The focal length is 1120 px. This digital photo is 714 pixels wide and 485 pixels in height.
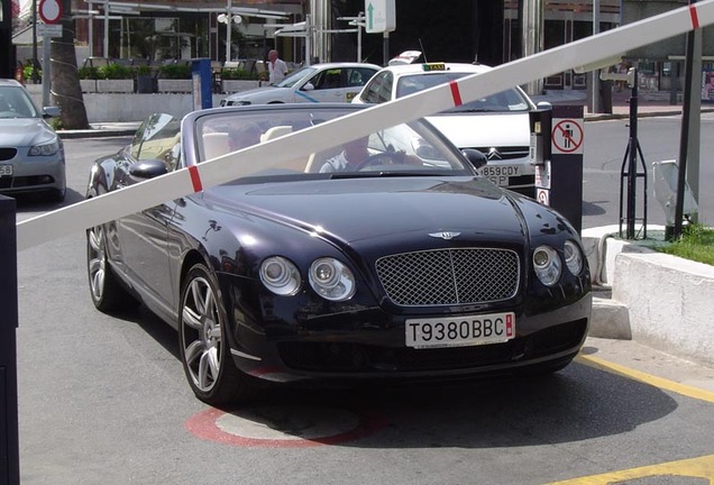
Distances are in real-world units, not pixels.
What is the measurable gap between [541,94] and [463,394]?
34.7 meters

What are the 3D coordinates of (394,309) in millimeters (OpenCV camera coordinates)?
(161, 285, 4797)

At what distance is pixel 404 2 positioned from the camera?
4175 cm

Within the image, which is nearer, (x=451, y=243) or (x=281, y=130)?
(x=451, y=243)

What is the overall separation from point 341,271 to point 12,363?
6.67ft

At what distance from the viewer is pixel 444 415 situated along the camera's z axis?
203 inches

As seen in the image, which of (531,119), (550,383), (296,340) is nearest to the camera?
(296,340)

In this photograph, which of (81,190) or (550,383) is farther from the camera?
(81,190)

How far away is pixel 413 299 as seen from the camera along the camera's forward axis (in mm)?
4859

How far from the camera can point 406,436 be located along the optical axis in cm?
487

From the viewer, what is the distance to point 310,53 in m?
36.3

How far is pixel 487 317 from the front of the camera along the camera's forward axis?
4.89m

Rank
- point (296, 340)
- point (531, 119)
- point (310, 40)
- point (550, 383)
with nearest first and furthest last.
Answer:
point (296, 340) → point (550, 383) → point (531, 119) → point (310, 40)

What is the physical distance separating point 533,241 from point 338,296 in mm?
999

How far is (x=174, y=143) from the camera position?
22.1 feet

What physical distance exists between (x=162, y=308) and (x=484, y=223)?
76.7 inches

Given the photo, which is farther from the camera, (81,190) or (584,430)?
(81,190)

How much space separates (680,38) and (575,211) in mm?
1442

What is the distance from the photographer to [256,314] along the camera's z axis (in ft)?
15.9

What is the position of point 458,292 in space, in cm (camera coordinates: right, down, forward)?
(45, 22, 493)

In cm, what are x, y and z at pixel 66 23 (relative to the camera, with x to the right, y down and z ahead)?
(-613, -464, 2373)

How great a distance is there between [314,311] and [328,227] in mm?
444

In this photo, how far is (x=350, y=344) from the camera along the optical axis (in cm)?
479
